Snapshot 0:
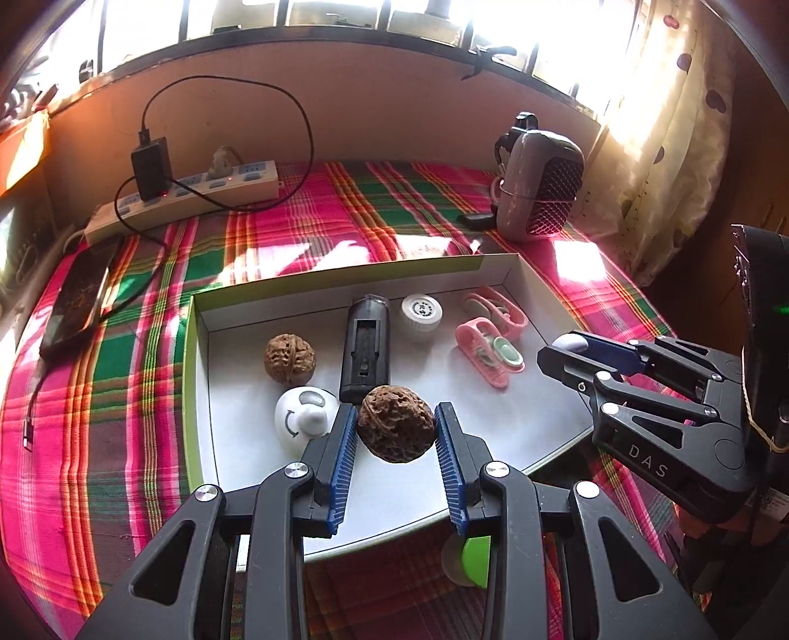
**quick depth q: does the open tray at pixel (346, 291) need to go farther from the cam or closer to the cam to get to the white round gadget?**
closer

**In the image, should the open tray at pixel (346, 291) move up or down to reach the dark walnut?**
down

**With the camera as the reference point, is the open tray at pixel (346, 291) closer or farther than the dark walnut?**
farther

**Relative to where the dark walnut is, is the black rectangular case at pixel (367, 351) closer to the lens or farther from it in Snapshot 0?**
farther

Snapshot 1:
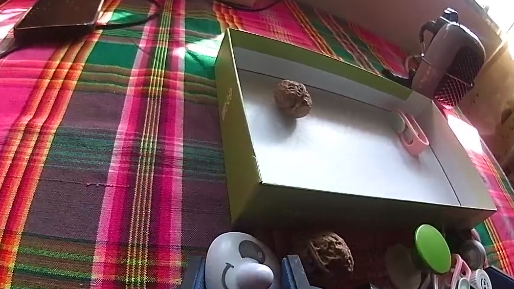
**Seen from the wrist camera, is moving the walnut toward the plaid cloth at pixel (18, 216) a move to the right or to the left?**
left

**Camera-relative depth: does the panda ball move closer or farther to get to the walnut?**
farther

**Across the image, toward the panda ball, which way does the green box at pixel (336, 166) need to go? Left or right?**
left

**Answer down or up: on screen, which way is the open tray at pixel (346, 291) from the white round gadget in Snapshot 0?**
up

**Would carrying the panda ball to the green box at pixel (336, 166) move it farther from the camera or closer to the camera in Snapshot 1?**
farther

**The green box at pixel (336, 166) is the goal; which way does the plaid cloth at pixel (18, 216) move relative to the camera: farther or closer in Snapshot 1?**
farther

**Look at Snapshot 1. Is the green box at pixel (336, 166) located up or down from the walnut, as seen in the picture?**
down

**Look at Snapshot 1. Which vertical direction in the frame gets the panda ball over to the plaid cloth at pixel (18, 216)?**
up

